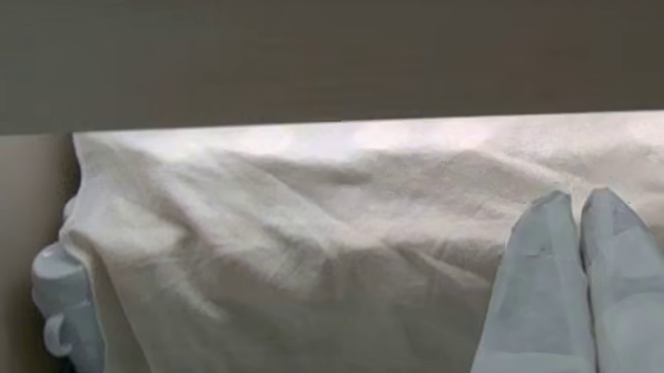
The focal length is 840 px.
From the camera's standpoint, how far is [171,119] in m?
0.53

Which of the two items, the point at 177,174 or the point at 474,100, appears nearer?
the point at 474,100

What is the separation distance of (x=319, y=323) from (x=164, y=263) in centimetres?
14.5

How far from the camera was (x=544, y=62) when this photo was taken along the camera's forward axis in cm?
46.0

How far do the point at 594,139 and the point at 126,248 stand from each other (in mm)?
429

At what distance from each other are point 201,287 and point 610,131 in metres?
0.40

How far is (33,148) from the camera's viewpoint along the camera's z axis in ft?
2.78

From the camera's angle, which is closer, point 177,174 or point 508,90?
point 508,90

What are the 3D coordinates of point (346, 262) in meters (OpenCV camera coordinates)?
(0.015, 0.067, 0.744)

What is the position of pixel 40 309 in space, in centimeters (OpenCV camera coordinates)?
(-25.1, 11.1, 79.7)

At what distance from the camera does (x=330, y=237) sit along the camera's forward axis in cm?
75.5

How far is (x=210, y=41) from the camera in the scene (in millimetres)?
483

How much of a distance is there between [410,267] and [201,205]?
19.8 centimetres

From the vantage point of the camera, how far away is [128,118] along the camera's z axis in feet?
1.73

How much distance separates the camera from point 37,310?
2.727 feet

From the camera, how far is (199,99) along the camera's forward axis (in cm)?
51.2

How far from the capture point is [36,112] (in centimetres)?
53.5

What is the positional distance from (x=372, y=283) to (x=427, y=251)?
0.186 feet

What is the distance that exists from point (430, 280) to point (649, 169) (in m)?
0.22

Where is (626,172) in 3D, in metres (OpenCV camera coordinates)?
(0.260, -0.014, 0.713)
